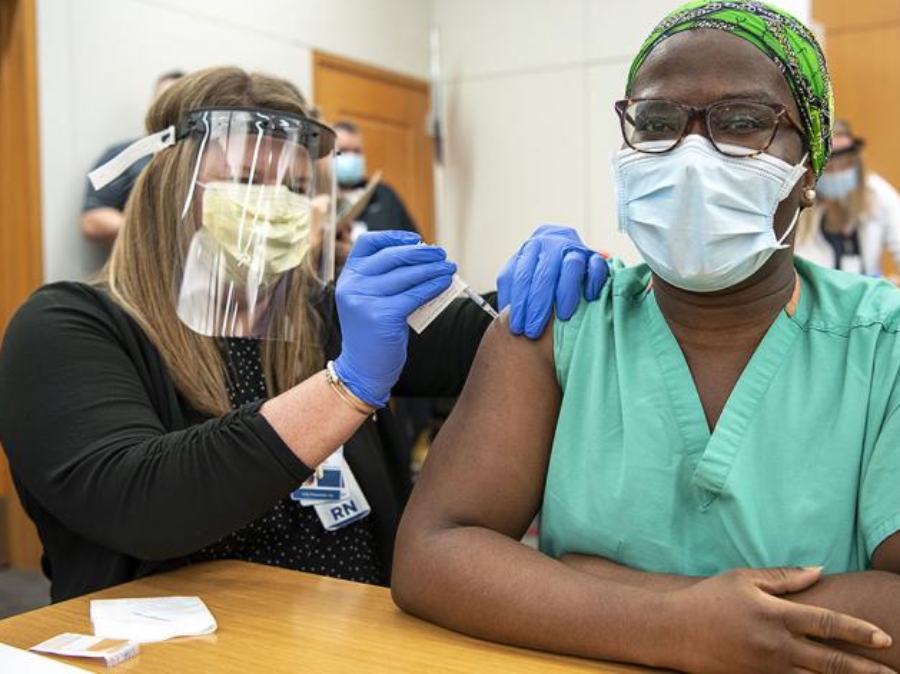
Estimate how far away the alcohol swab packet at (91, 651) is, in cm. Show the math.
Edge pixels: (40, 642), (135, 655)
Real size ≈ 8.9 cm
Size in pixels = √((135 − 40)² + (655 − 642)²) = 96 px
Focal length ≈ 970 px
Depth = focal length × real size ÷ size in pixels = 970 × 8.9 ÷ 96 = 89.9 cm
